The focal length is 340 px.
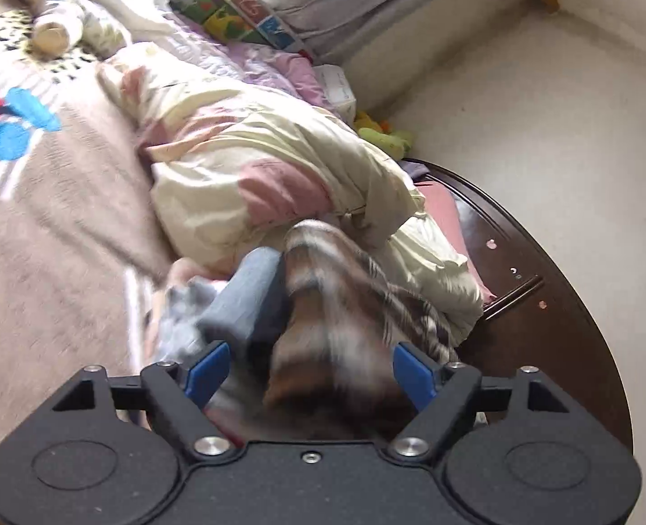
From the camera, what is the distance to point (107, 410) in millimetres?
63

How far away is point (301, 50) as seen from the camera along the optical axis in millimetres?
1222

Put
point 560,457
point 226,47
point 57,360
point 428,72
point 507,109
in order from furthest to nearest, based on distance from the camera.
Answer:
1. point 428,72
2. point 507,109
3. point 226,47
4. point 57,360
5. point 560,457

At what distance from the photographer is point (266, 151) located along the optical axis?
38.0cm

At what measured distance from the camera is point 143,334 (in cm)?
28.8

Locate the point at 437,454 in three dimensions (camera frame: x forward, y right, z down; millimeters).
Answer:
(58, 24, 39)

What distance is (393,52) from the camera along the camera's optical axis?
4.569 ft

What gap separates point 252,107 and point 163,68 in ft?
0.864

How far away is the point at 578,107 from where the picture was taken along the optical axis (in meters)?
1.013

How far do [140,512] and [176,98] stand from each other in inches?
22.26

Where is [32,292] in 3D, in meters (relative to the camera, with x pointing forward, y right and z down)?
(0.203, -0.244, 0.024)

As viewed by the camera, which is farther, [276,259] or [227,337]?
[276,259]

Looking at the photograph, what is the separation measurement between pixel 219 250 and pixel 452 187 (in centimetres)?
110.0

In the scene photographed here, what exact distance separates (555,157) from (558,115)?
0.766ft

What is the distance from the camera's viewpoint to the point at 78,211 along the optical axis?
29.6cm

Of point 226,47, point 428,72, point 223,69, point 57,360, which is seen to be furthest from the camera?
point 428,72

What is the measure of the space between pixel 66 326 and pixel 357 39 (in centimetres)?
151.3

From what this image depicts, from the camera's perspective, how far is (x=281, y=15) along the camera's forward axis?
107.5cm

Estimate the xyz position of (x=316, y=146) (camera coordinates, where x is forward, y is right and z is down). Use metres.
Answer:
(0.405, -0.008, -0.146)

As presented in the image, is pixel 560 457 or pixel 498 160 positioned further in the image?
pixel 498 160

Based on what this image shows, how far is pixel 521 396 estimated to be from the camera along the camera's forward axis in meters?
0.075

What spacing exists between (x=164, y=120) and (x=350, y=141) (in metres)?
0.289
